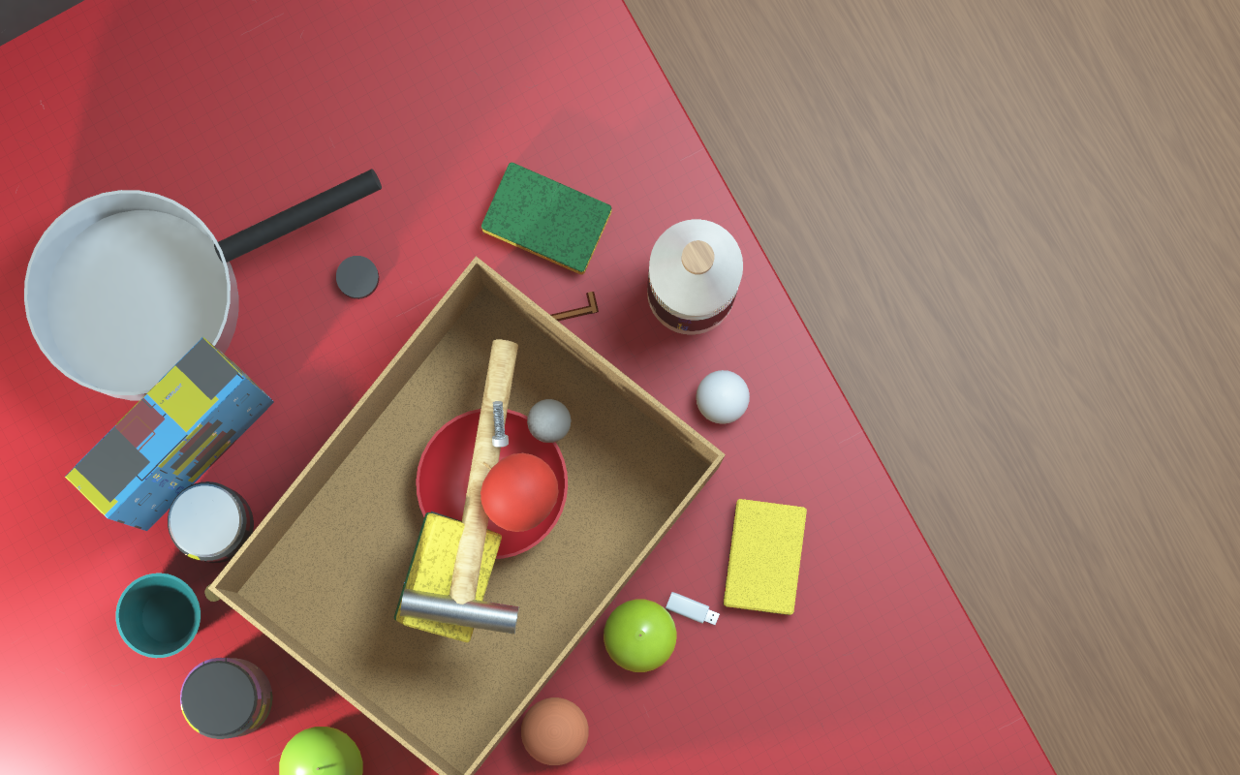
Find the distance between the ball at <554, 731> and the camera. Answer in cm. 372 centimetres
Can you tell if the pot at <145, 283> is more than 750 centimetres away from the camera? no
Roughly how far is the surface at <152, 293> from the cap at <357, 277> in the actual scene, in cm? 21 centimetres
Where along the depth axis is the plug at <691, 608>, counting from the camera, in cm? 379 centimetres
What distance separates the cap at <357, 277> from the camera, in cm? 380 centimetres
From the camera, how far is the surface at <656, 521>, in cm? 380 centimetres
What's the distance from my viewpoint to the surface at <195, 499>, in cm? 370 centimetres
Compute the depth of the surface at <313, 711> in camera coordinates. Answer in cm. 379 centimetres
